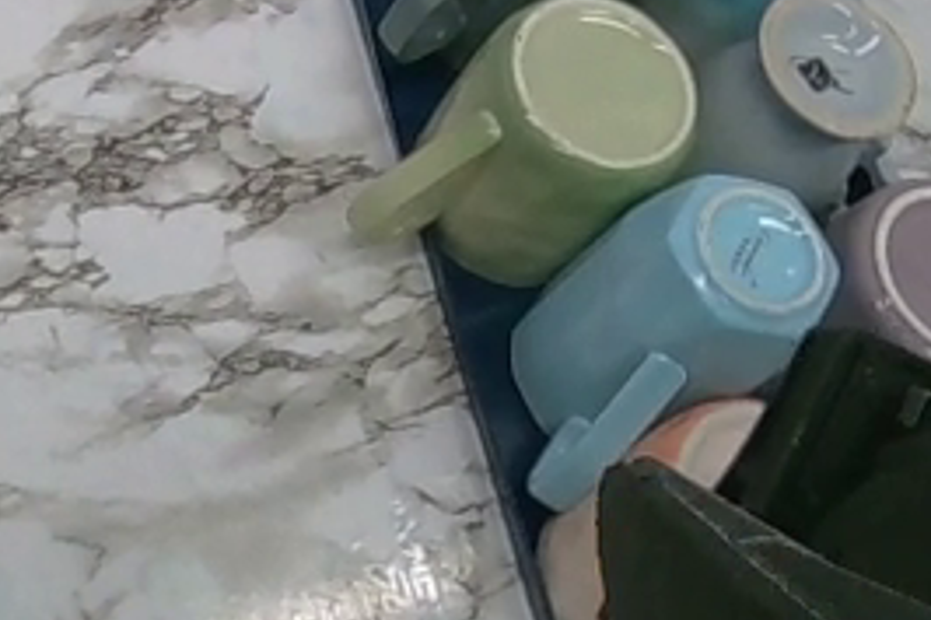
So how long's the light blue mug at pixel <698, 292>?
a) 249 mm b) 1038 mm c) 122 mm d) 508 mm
c) 122 mm
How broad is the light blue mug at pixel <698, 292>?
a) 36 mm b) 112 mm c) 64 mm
c) 64 mm
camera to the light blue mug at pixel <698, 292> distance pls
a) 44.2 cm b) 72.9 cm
a) 44.2 cm
